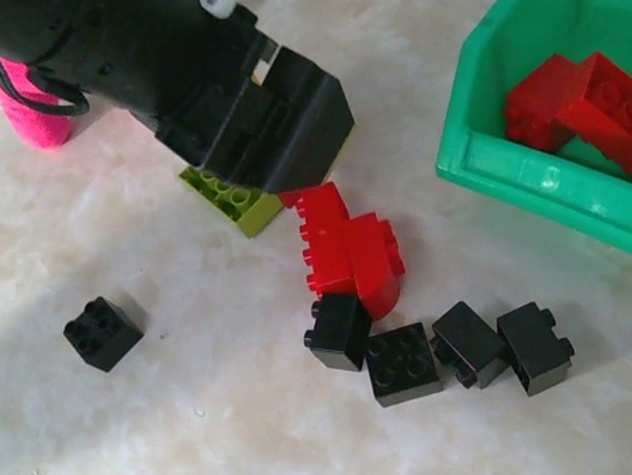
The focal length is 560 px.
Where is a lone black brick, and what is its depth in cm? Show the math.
Location: (103, 331)
Endpoints: (79, 356), (123, 312)
Apparent size = sqrt((123 - 79)**2 + (356 - 312)**2) = 62 px
Actual size ~ 3.5 cm
Depth = focal length * actual size / apparent size = 560 * 3.5 / 62 = 31.6 cm
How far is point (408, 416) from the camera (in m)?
0.277
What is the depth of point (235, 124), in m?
0.226
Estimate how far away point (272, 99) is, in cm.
23.6
